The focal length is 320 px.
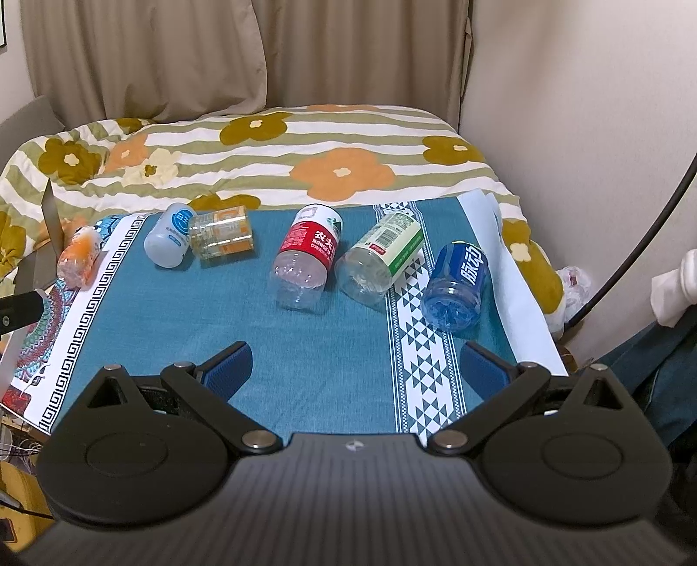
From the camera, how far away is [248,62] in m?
1.08

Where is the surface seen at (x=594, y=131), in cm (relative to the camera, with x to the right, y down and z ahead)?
(61.4, -34.6, 59.7)

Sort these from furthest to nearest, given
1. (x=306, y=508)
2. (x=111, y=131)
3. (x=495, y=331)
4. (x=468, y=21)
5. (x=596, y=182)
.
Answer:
(x=111, y=131) > (x=468, y=21) > (x=596, y=182) > (x=495, y=331) > (x=306, y=508)

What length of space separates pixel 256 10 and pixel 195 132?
1.877 feet

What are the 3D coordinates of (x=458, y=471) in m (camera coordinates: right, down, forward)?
(0.019, 0.036, 0.046)

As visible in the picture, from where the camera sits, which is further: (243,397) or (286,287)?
(286,287)

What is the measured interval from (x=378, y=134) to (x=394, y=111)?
11.29 inches

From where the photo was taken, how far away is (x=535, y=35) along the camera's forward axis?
0.71m

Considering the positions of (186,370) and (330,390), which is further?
(330,390)

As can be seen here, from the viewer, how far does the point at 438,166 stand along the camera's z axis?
924 millimetres

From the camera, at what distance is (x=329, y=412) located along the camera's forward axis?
0.28 metres

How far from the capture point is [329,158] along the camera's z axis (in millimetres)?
953

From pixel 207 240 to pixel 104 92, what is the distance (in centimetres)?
151.4

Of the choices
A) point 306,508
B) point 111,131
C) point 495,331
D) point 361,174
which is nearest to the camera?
point 306,508

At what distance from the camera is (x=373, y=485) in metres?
0.04

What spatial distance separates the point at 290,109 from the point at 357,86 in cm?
36.8

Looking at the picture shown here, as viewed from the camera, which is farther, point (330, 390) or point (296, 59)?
point (296, 59)

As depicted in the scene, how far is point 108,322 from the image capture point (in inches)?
13.16

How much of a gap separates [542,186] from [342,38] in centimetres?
103.2

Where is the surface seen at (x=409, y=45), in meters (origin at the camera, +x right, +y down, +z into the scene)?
(0.260, -1.015, 1.214)

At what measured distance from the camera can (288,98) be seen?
1.36 meters

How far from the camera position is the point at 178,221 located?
38.7cm

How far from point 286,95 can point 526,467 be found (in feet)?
5.21
